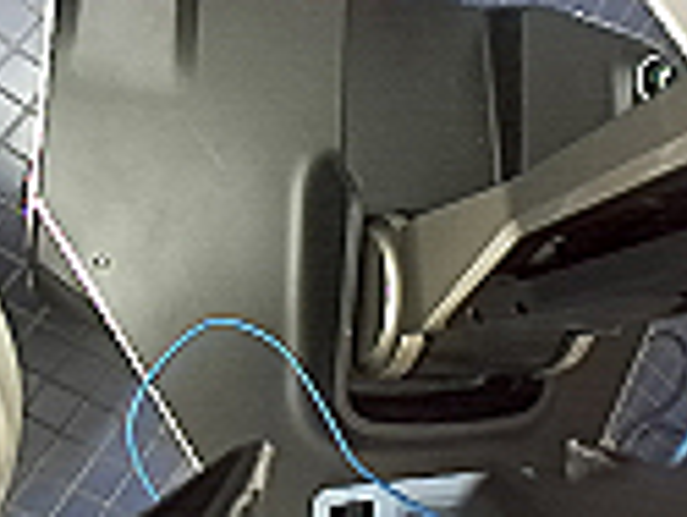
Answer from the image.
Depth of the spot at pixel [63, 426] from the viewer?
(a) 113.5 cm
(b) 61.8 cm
(b) 61.8 cm
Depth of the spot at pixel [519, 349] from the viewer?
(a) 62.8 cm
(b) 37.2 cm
(b) 37.2 cm
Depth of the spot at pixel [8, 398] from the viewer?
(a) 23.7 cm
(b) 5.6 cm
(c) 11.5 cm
(a) 23.7 cm
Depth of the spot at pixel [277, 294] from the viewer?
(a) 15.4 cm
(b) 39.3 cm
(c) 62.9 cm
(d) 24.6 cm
(b) 39.3 cm
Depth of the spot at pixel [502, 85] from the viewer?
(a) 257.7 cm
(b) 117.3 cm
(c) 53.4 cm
(c) 53.4 cm
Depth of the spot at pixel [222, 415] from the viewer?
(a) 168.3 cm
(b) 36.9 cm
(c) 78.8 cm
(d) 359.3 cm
(b) 36.9 cm
